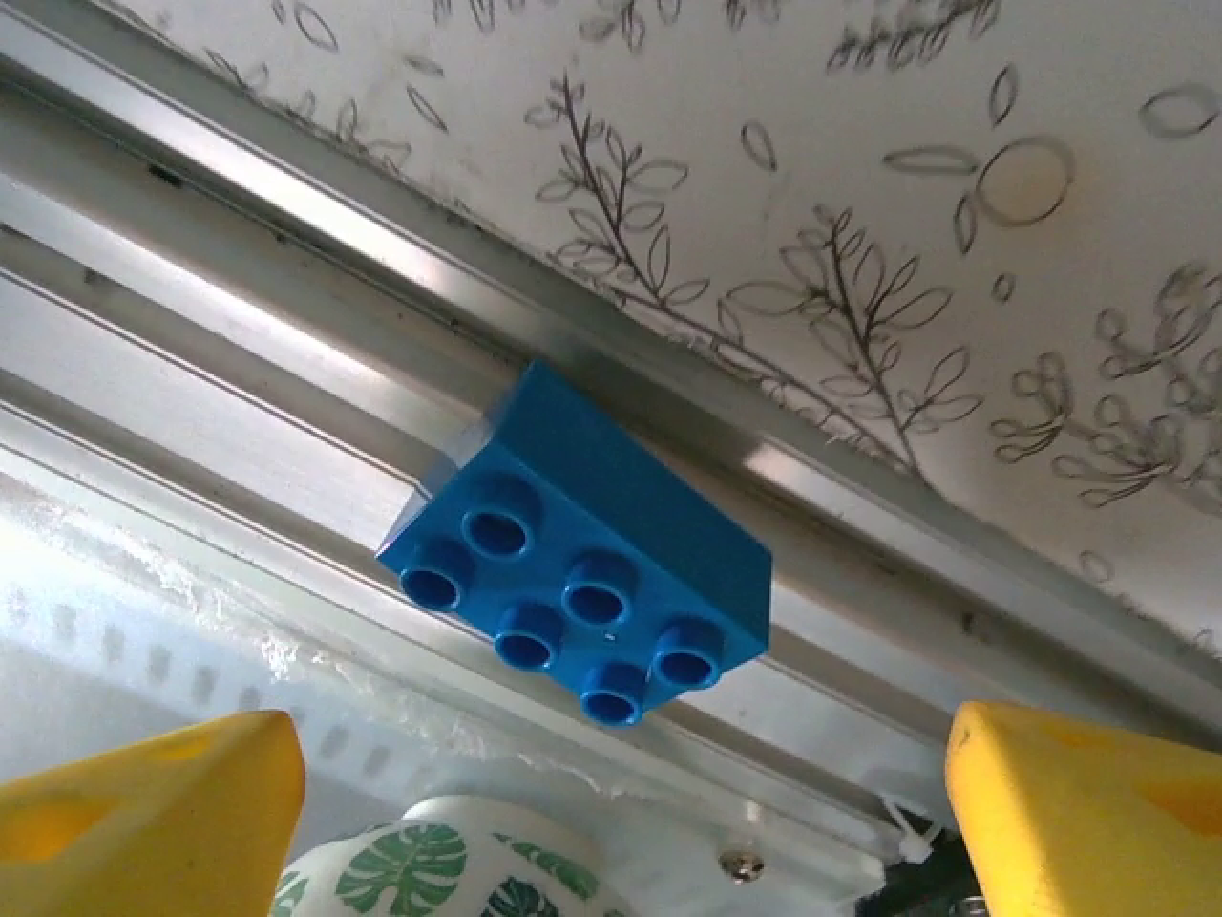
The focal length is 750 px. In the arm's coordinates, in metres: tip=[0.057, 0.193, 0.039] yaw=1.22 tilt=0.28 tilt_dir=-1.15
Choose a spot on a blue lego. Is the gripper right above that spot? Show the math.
Blue lego: pixel (608, 581)
Where the gripper would land: (641, 667)
Offset right in the picture ≈ -0.004 m
Offset up in the picture ≈ 0.017 m
Picture right, in the arm's axes = (cos(yaw), sin(yaw)) = (cos(1.22), sin(1.22)) = (0.344, 0.939)
Picture up, in the arm's axes = (-sin(yaw), cos(yaw)) = (-0.939, 0.344)
Move = offset right * picture right + offset up * picture up = -0.004 * (0.344, 0.939) + 0.017 * (-0.939, 0.344) = (-0.017, 0.002) m
Goal = tip + move = (0.057, 0.193) + (-0.017, 0.002) = (0.040, 0.195) m
Length of the move = sqrt((-0.017)^2 + 0.002^2) = 0.017 m
Lined up (within 0.02 m)? 0.017 < 0.02, so yes
